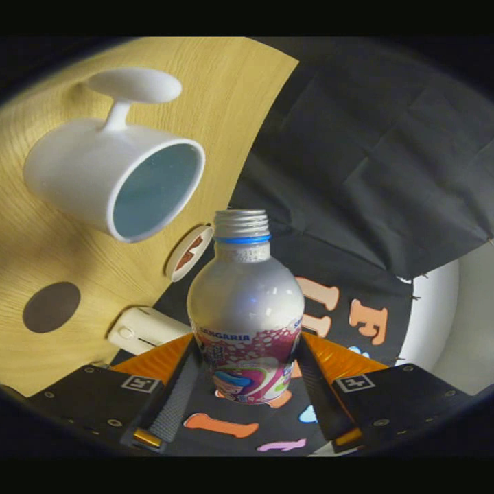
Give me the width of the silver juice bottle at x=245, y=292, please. approx. 6.1 centimetres
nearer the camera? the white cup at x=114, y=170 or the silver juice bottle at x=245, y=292 the white cup
